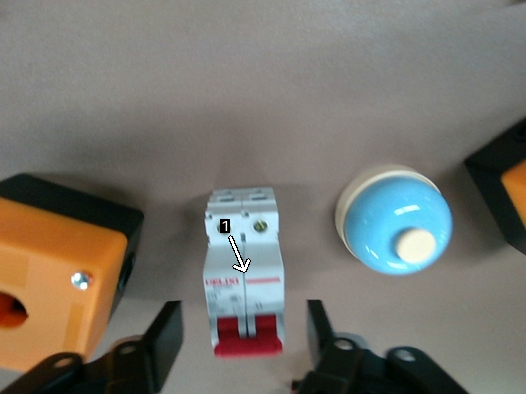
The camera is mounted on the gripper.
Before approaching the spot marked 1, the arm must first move 2 mm to the right and 30 mm up.
